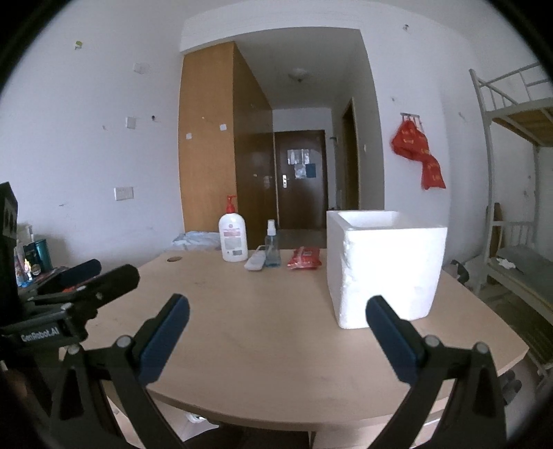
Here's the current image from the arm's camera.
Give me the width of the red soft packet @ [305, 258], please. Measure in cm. Roughly 7.5 centimetres.
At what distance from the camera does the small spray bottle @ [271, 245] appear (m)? Roughly 0.573 metres.
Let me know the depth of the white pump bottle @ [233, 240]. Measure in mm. Roughly 616 millimetres.
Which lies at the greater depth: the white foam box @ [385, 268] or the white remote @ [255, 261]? The white remote.
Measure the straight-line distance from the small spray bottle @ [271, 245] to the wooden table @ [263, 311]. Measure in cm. Roughly 22.9 centimetres.
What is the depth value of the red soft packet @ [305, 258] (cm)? Roughly 54.1 centimetres.
